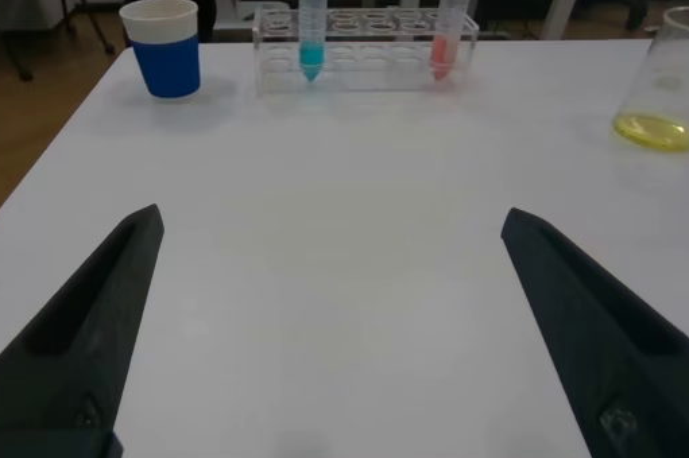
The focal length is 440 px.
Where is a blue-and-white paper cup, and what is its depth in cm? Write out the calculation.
Location: (163, 65)
Edge pixels: (134, 49), (197, 46)
Size in the image = √((197 − 134)² + (49 − 46)²) = 63 px
True size ≈ 6.3 cm
Depth = focal length × true size ÷ size in the image = 440 × 6.3 ÷ 63 = 44.0 cm
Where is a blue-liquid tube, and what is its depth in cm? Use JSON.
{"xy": [316, 38], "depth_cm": 45.9}
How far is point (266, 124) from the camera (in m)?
0.45
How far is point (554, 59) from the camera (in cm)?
57.4
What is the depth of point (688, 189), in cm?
37.0
